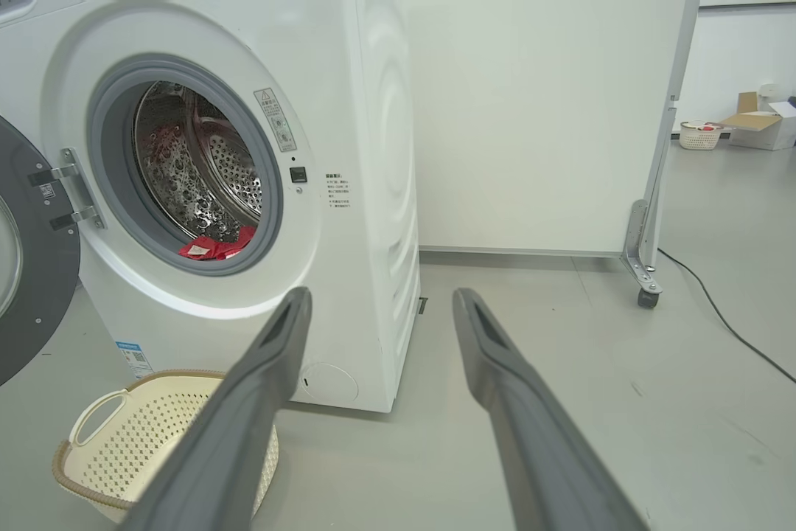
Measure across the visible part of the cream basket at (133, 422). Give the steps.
Actual size ≈ 22.5 cm
Edges: (81, 497), (169, 371)
Apparent size = sqrt((169 - 81)^2 + (497 - 371)^2) = 154 px
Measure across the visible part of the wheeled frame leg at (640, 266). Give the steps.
Actual size ≈ 23.8 cm
Edges: (631, 211), (647, 307)
Apparent size = sqrt((647 - 631)^2 + (307 - 211)^2) = 97 px
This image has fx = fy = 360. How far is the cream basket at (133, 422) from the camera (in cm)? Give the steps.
Distance from the camera = focal length * actual size / apparent size = 360 * 22.5 / 154 = 52.6 cm
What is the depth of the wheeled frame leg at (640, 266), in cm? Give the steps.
Distance from the camera = focal length * actual size / apparent size = 360 * 23.8 / 97 = 88.3 cm
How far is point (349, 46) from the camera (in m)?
0.394
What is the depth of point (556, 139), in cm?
83.3
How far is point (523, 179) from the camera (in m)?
0.900
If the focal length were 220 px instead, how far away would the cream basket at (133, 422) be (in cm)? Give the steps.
Distance from the camera = focal length * actual size / apparent size = 220 * 22.5 / 154 = 32.1 cm
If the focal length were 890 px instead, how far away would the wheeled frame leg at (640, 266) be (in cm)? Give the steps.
Distance from the camera = focal length * actual size / apparent size = 890 * 23.8 / 97 = 218.4 cm
